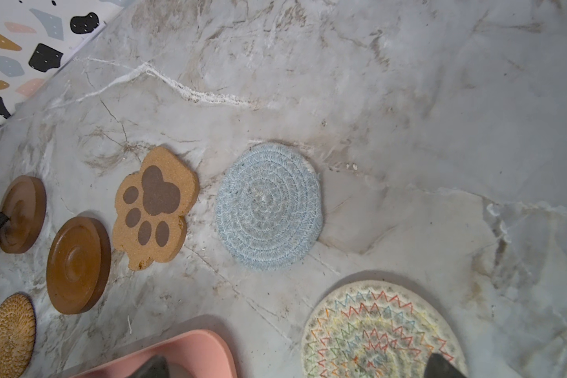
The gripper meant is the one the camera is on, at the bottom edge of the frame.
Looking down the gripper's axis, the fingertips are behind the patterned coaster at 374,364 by 58 mm.
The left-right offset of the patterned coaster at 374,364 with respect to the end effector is 52 mm to the right.
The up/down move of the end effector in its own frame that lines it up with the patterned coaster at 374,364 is 76 mm down.
